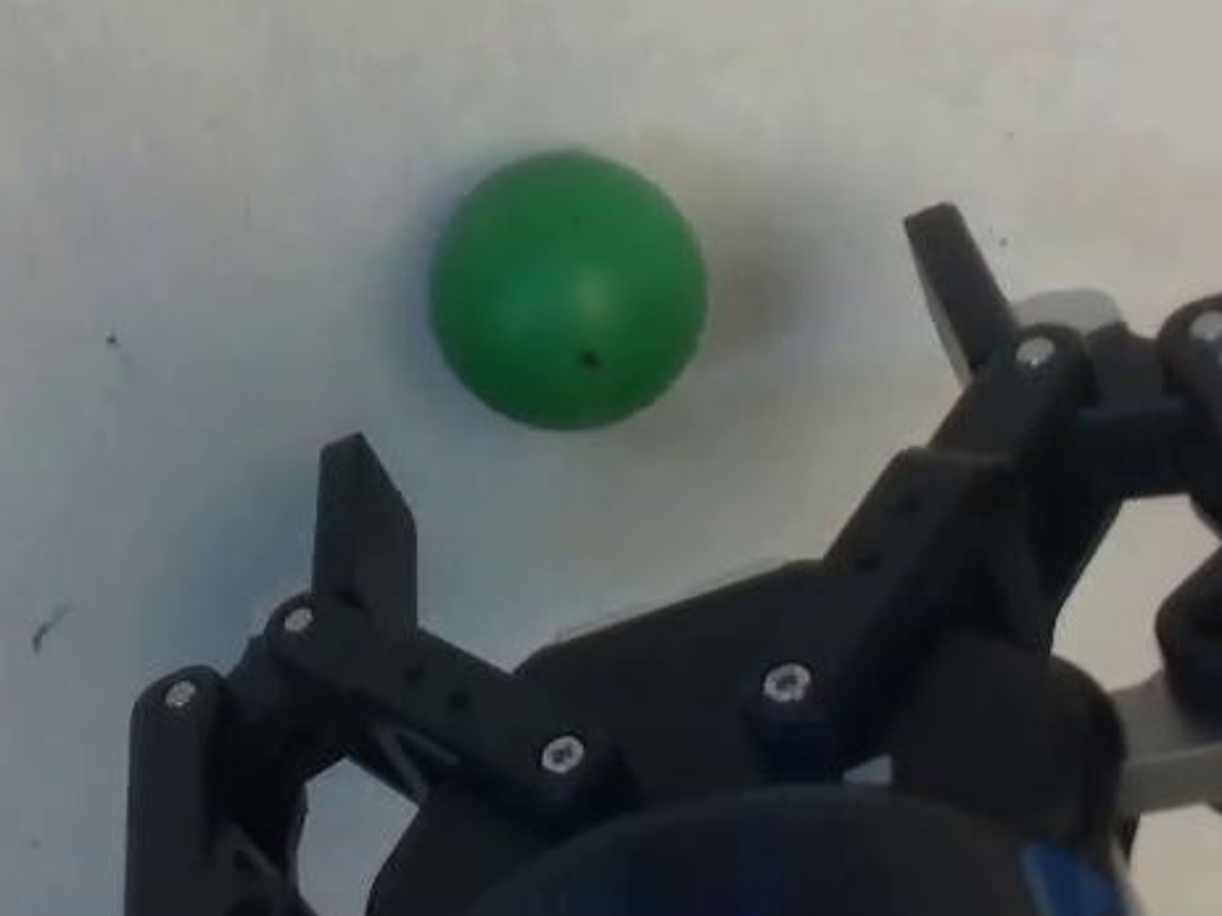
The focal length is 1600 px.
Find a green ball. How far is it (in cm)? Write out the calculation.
Pixel: (568, 291)
Opposite edges: (428, 290), (706, 290)
Size in pixels = 706 - 428 = 278 px
Real size ≈ 4.4 cm
Distance = focal length × real size / size in pixels = 1600 × 4.4 / 278 = 25.3 cm
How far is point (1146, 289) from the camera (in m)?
0.283
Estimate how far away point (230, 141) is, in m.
0.262
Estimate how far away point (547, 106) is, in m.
0.259
